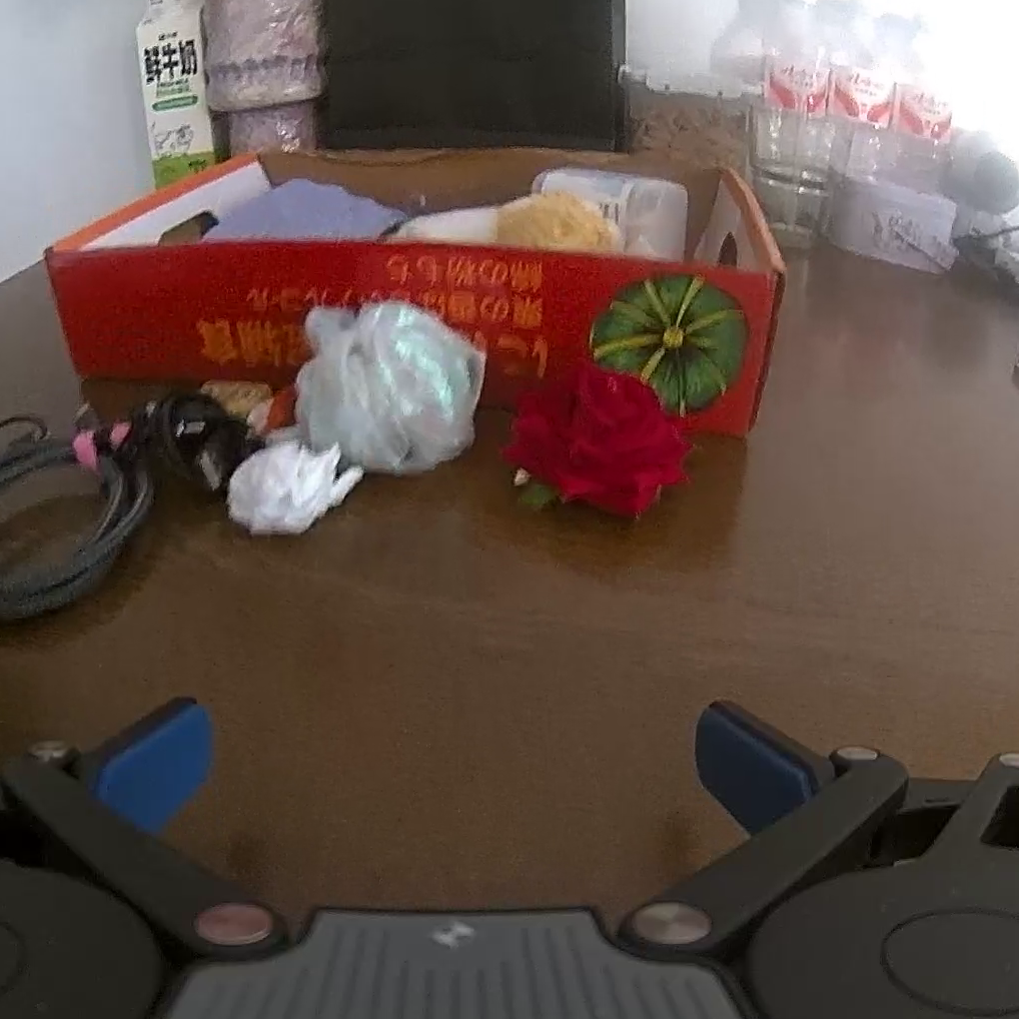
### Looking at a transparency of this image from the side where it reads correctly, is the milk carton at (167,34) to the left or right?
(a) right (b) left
b

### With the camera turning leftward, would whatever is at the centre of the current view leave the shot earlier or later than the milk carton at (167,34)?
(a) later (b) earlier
b

